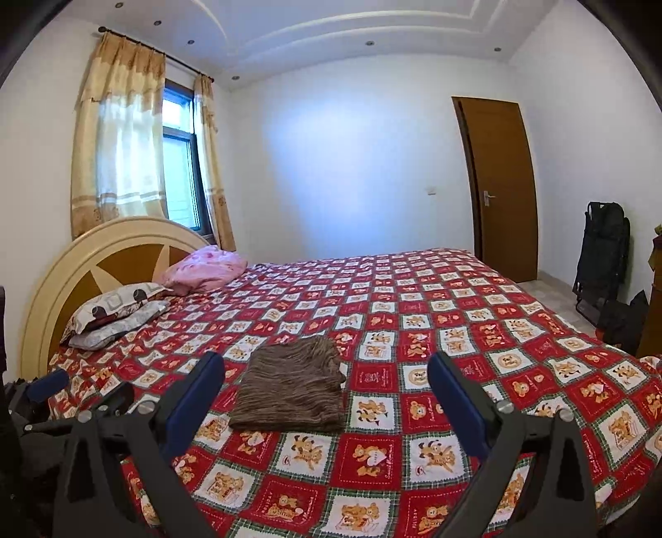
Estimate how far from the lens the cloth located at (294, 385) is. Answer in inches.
16.4
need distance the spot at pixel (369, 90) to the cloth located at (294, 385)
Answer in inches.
103.7
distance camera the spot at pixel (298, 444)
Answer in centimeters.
31.7
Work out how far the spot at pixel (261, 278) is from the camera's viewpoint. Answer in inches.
55.0
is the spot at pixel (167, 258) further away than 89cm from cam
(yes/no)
yes
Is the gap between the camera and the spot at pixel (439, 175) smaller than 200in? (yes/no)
yes
